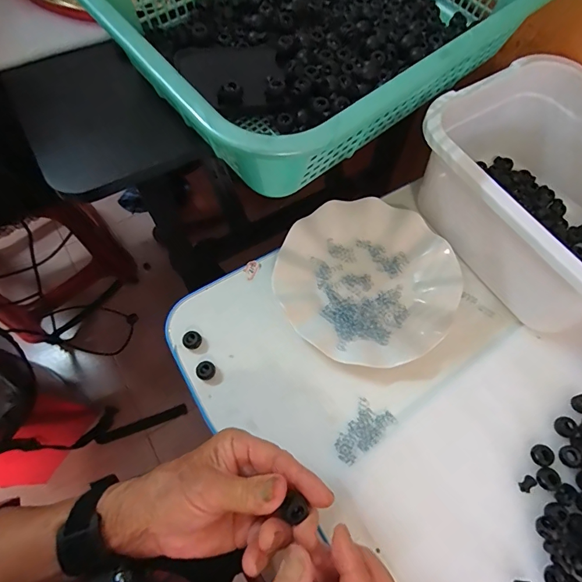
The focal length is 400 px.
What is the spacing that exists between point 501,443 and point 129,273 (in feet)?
3.323

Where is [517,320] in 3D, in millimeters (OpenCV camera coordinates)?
(236, 31, 413)

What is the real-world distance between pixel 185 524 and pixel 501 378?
310 millimetres

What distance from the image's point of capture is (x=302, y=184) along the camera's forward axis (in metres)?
0.337

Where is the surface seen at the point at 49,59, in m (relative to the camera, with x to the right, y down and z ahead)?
(-0.248, -0.238, 0.409)

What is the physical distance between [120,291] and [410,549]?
3.205ft

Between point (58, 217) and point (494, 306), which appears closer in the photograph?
point (494, 306)

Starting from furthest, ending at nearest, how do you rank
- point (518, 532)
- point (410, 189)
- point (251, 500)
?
point (410, 189) > point (518, 532) > point (251, 500)

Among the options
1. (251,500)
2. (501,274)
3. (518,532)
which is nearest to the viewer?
(251,500)

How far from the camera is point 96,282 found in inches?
41.15

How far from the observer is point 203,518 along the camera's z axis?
0.873 ft

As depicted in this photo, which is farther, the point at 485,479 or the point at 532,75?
the point at 532,75

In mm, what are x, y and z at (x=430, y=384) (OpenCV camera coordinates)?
(136, 92, 387)

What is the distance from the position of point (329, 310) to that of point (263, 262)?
90 mm

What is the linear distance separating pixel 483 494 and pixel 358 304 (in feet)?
0.651

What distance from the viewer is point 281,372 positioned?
0.386m

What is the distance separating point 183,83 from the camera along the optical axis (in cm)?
25.0

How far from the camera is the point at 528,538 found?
0.326m

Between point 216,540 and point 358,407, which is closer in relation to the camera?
point 216,540

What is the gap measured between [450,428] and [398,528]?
3.84 inches

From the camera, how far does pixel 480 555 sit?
32.2cm

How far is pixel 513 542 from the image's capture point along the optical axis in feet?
1.067

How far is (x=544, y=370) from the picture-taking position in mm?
387
